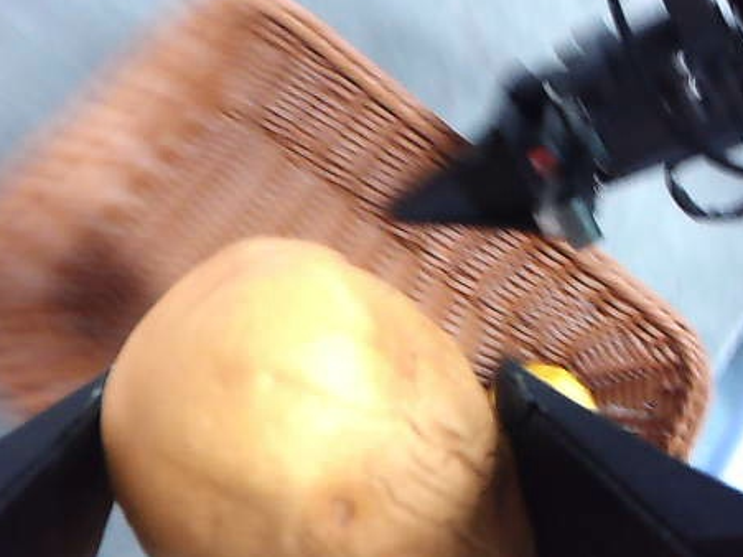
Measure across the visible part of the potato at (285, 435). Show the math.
Physical span ≈ 5.8 cm
Endpoints: (102, 435), (501, 435)
Span in pixels = 501 - 102 = 399 px
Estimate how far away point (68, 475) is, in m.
0.104
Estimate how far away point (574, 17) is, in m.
0.605
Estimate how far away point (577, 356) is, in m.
0.386
